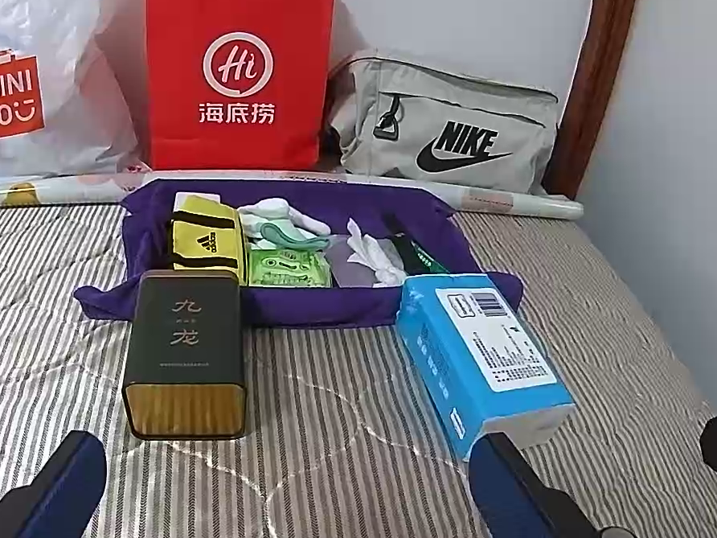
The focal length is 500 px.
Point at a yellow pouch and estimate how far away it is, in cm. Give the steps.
Pixel: (204, 243)
Opposite edges: (171, 227), (245, 245)
Size in pixels = sqrt((245 - 171)^2 + (245 - 227)^2) = 76 px
True size: about 7.1 cm
Depth = focal length * true size / size in pixels = 500 * 7.1 / 76 = 46.7 cm
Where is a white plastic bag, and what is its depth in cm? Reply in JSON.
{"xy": [31, 66], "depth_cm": 45.9}
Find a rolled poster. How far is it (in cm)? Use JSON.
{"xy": [522, 204], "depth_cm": 64.6}
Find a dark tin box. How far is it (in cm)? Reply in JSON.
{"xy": [186, 355], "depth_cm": 31.7}
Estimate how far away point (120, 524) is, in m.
0.282
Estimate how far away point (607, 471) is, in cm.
33.7
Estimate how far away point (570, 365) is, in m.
0.432
